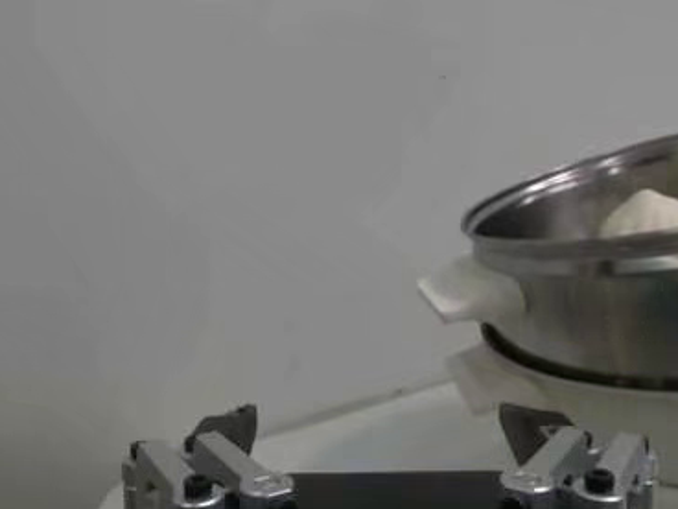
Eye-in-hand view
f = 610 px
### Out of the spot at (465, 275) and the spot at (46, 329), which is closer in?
The spot at (465, 275)

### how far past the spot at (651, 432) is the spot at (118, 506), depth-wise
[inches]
13 inches

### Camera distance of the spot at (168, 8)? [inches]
24 inches

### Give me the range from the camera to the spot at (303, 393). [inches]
27 inches

